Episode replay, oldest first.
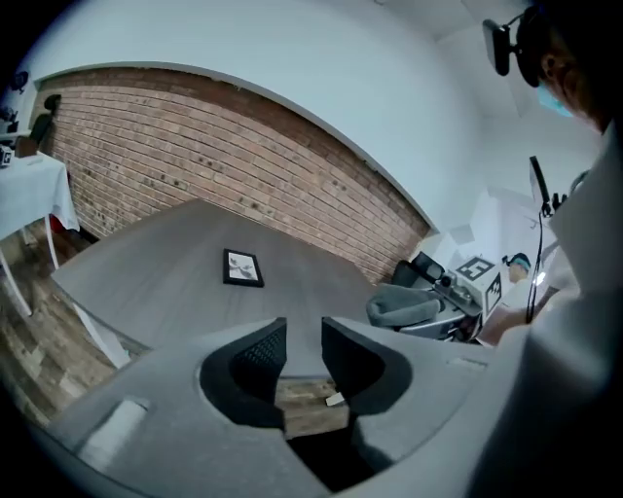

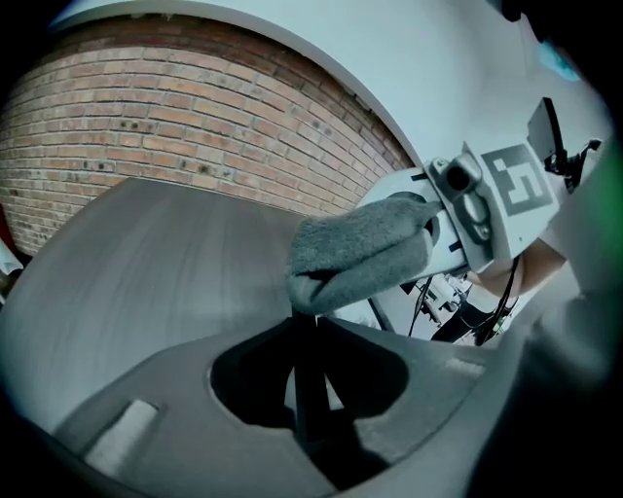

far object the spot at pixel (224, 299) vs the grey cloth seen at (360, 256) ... the spot at pixel (224, 299)
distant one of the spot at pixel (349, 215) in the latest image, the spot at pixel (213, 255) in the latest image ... the spot at pixel (213, 255) in the latest image
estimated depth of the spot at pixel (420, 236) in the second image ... 8.5 centimetres
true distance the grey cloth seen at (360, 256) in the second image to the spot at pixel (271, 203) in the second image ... 71.0 centimetres
